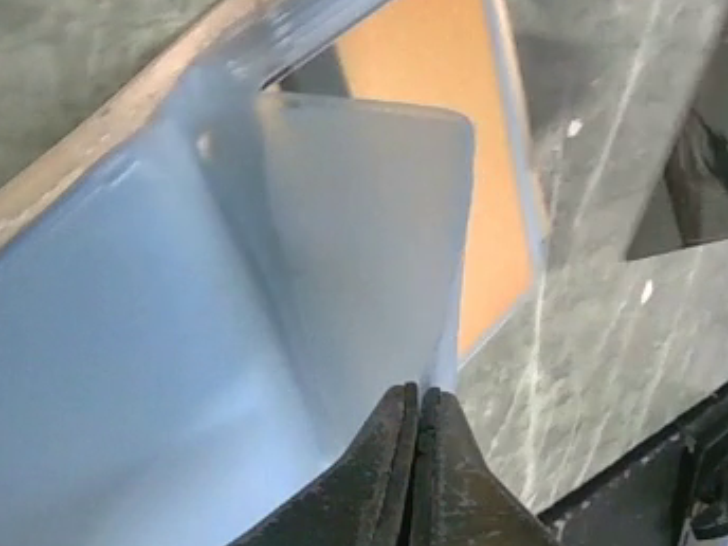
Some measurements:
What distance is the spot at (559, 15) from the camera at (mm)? About 236 millimeters
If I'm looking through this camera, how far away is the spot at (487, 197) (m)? About 0.228 meters
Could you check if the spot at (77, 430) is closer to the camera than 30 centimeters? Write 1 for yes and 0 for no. 1
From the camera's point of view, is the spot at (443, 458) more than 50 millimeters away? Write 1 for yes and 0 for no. 1
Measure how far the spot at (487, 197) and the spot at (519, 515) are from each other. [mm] About 145 millimeters
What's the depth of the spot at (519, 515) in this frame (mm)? About 90 millimeters
